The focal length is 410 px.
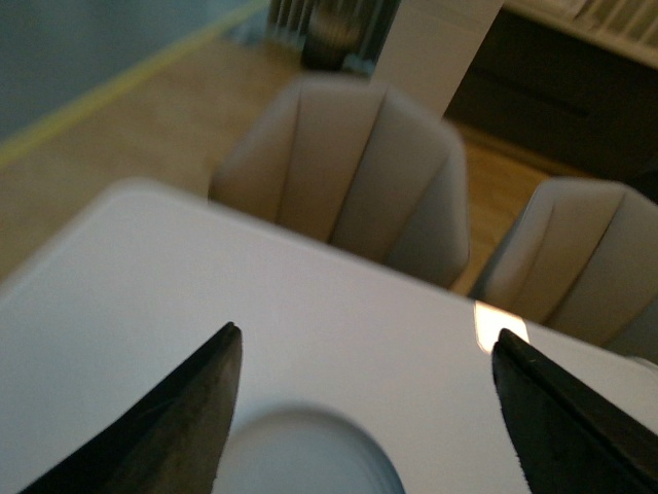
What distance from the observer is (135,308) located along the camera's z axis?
19.22 inches

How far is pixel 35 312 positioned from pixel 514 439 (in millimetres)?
510

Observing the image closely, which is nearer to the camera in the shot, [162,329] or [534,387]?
[534,387]

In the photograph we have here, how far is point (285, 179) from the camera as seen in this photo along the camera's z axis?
2.506 ft

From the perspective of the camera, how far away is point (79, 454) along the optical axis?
0.200ft

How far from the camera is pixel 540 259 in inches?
29.96

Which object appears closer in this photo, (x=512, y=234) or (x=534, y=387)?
(x=534, y=387)

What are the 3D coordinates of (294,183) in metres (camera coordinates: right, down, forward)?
(-0.063, -0.129, 0.767)

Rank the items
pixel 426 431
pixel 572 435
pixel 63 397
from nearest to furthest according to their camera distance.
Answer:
pixel 572 435 → pixel 63 397 → pixel 426 431

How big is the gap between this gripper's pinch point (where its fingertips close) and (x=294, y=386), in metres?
0.391

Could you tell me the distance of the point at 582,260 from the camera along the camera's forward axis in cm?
78.9

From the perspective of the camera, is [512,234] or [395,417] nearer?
[395,417]

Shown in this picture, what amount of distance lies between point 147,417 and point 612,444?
7.5cm

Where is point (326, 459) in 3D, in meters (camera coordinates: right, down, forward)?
(-0.002, 0.206, 0.406)

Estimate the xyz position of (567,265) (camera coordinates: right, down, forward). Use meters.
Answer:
(0.458, 0.024, 0.782)

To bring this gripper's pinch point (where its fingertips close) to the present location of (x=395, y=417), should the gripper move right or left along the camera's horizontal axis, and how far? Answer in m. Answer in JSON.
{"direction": "right", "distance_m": 0.069}

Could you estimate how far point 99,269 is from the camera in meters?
0.513

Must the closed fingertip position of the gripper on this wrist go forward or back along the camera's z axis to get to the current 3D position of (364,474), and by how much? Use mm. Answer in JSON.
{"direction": "forward", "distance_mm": 301}

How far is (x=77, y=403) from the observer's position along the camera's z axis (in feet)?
1.287

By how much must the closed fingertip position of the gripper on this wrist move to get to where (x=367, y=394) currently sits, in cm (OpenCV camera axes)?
(3.8, 14.8, 38.7)

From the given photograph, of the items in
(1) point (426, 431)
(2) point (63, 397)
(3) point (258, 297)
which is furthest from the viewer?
(3) point (258, 297)

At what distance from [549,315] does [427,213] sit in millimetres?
350

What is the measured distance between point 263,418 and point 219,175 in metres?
0.431

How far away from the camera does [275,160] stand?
72.4 centimetres

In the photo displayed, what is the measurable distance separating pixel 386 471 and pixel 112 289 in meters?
0.375

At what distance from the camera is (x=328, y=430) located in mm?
430

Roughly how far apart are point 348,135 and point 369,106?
6.4 centimetres
